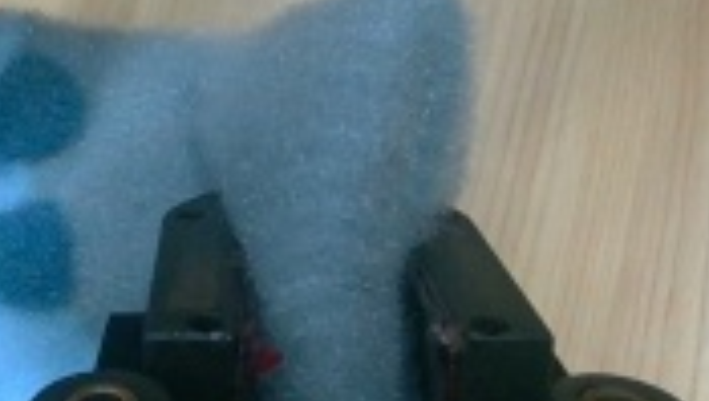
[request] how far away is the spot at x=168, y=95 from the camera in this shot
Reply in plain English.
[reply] The z-distance from the camera to the spot at x=168, y=95 is 9.6 centimeters.
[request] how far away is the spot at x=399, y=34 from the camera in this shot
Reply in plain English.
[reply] The z-distance from the camera to the spot at x=399, y=34 is 8.6 centimeters.
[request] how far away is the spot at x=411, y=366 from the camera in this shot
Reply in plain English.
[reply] The z-distance from the camera to the spot at x=411, y=366 is 8.0 centimeters.
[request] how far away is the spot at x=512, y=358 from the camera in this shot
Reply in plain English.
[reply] The z-distance from the camera to the spot at x=512, y=358 is 7.4 centimeters.
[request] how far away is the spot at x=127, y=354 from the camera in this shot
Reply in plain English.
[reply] The z-distance from the camera to the spot at x=127, y=354 is 7.6 centimeters.
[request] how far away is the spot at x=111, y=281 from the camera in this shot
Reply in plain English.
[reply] The z-distance from the camera to the spot at x=111, y=281 is 9.0 centimeters.
